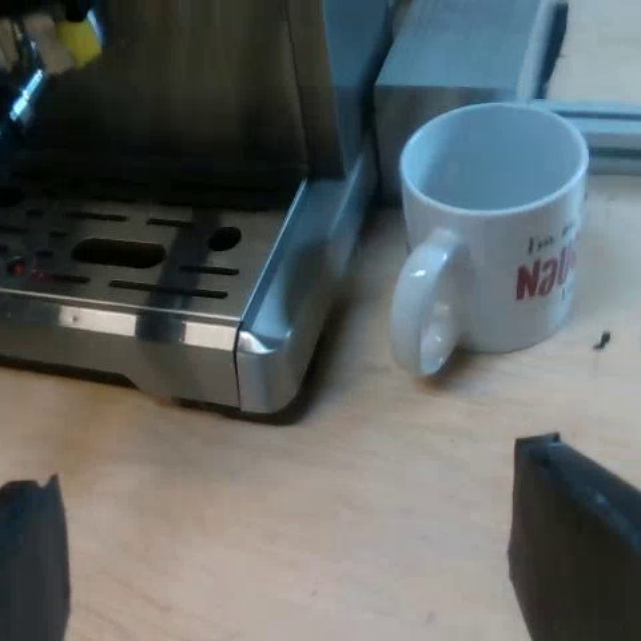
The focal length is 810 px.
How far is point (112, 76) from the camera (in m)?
0.447
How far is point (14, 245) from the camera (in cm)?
45.7
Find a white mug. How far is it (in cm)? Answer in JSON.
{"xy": [497, 234], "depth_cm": 35.1}
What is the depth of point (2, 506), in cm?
9.3
